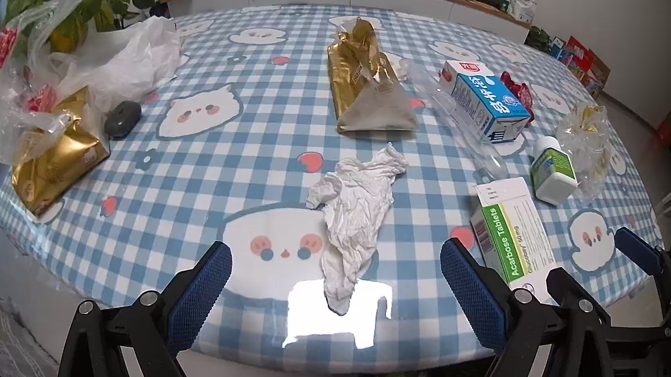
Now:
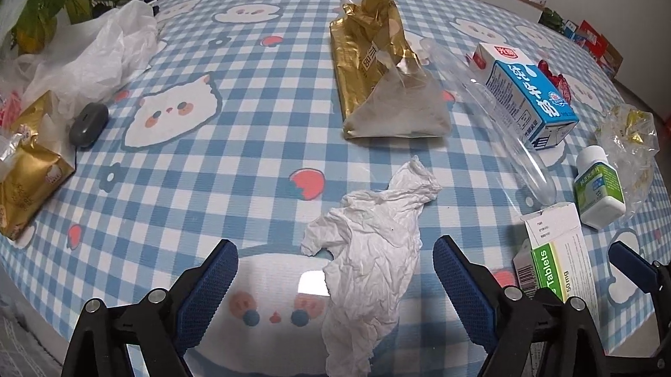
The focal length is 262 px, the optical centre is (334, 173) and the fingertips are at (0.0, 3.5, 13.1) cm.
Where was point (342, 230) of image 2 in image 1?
[335, 186]
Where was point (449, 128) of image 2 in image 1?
[416, 125]
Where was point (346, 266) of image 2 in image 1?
[338, 205]
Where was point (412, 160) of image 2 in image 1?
[388, 146]
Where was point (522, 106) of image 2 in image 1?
[478, 107]
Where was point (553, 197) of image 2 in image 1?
[505, 175]
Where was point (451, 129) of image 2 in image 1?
[418, 126]
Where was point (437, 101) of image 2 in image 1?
[404, 102]
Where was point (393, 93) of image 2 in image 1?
[370, 96]
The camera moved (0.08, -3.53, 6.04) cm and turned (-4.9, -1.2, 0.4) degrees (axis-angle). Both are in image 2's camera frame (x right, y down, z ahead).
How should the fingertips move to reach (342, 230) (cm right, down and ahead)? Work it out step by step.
Match in image 1: (335, 186)
Lens distortion: small
Corrected for the turn = (335, 186) rotated by (4.9, 1.2, -0.4) degrees = (341, 164)
Disparity in y = 164 − 230 = -66 px
Pixels from centre = 164 − 173 = -9 px
Depth = (focal length × move down − pixels from centre × move ahead) / disparity = (262 × (-3.53) − (-9) × 6.04) / (-66) = (-924.86 − (-54.36)) / (-66) = -870.5 / (-66) = 13.2 cm
Right of the camera = (x − centre x) × depth / focal length = (342 − 334) × 13.2 / 262 = 0.4 cm
Down from the camera = (y − centre y) × depth / focal length = (230 − 173) × 13.2 / 262 = 2.9 cm
From the fingertips = (right, down, depth) − fingertips = (0.4, 2.9, 13.2) − (0.0, 3.5, 13.1) = (0.4, -0.6, 0.1) cm
Between the fingers? yes
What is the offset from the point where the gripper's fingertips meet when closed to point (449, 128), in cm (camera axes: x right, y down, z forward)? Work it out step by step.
Match in image 1: (416, 125)
Lens distortion: small
Corrected for the turn = (416, 125) rotated by (4.9, 1.2, -0.4) degrees = (423, 100)
Disparity in y = 100 − 128 = -28 px
Pixels from centre = 100 − 173 = -73 px
Depth = (focal length × move down − pixels from centre × move ahead) / disparity = (262 × (-3.53) − (-73) × 6.04) / (-28) = (-924.86 − (-440.92)) / (-28) = -483.94 / (-28) = 17.3 cm
Right of the camera ≈ 8.3 cm
Down from the camera ≈ -3.2 cm
From the fingertips = (right, down, depth) − fingertips = (8.3, -3.2, 17.3) − (0.0, 3.5, 13.1) = (8.3, -6.7, 4.2) cm
Between the fingers? no
